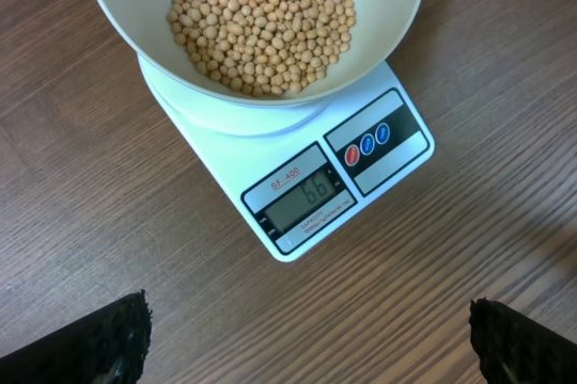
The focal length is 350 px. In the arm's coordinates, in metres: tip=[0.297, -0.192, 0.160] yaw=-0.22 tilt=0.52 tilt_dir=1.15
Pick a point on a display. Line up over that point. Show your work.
Display: pixel (314, 190)
Going straight down, the gripper lands at: (292, 249)
Error right in the picture: about 0.016 m
Error up in the picture: about 0.043 m
Picture right, in the arm's axes = (cos(yaw), sin(yaw)) = (cos(-0.22), sin(-0.22)) = (0.976, -0.218)
Picture up, in the arm's axes = (-sin(yaw), cos(yaw)) = (0.218, 0.976)
Move = error right * picture right + error up * picture up = 0.016 * (0.976, -0.218) + 0.043 * (0.218, 0.976) = (0.025, 0.038) m
Goal = tip + move = (0.297, -0.192) + (0.025, 0.038) = (0.322, -0.154) m
Distance to move = sqrt(0.025^2 + 0.038^2) = 0.045 m
Lined up before moving (within 0.02 m)? 0.045 >= 0.02, so no
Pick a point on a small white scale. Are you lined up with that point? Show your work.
Small white scale: pixel (333, 148)
Going straight down, the gripper lands at: (292, 249)
Error right in the picture: about 0.029 m
Error up in the picture: about 0.073 m
Picture right, in the arm's axes = (cos(yaw), sin(yaw)) = (cos(-0.22), sin(-0.22)) = (0.976, -0.218)
Picture up, in the arm's axes = (-sin(yaw), cos(yaw)) = (0.218, 0.976)
Move = error right * picture right + error up * picture up = 0.029 * (0.976, -0.218) + 0.073 * (0.218, 0.976) = (0.044, 0.065) m
Goal = tip + move = (0.297, -0.192) + (0.044, 0.065) = (0.341, -0.127) m
Distance to move = sqrt(0.044^2 + 0.065^2) = 0.078 m
Lined up (within 0.02 m)? 0.078 >= 0.02, so no
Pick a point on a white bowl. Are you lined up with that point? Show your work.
White bowl: pixel (137, 16)
Going straight down, the gripper lands at: (292, 249)
Error right in the picture: about -0.086 m
Error up in the picture: about 0.129 m
Picture right, in the arm's axes = (cos(yaw), sin(yaw)) = (cos(-0.22), sin(-0.22)) = (0.976, -0.218)
Picture up, in the arm's axes = (-sin(yaw), cos(yaw)) = (0.218, 0.976)
Move = error right * picture right + error up * picture up = -0.086 * (0.976, -0.218) + 0.129 * (0.218, 0.976) = (-0.056, 0.145) m
Goal = tip + move = (0.297, -0.192) + (-0.056, 0.145) = (0.241, -0.047) m
Distance to move = sqrt((-0.056)^2 + 0.145^2) = 0.155 m
Lined up (within 0.02 m)? 0.155 >= 0.02, so no
